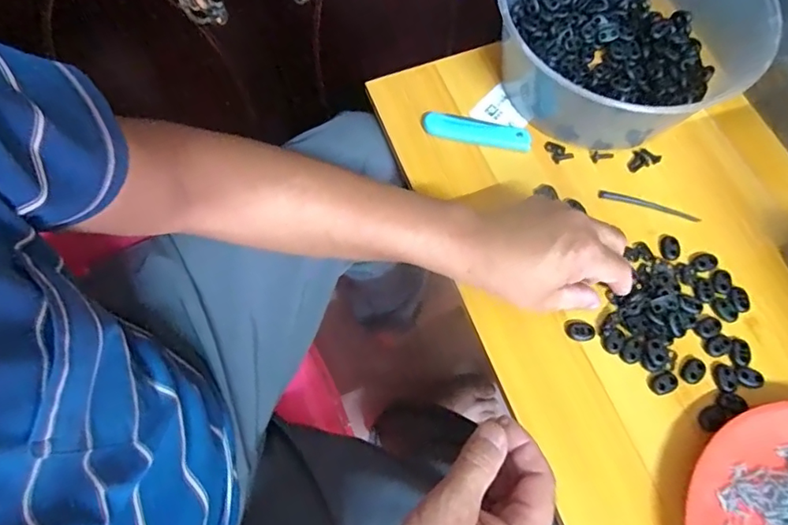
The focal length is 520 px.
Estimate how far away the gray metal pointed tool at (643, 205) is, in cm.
46.6
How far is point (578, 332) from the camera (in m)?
0.421
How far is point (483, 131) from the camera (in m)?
0.492
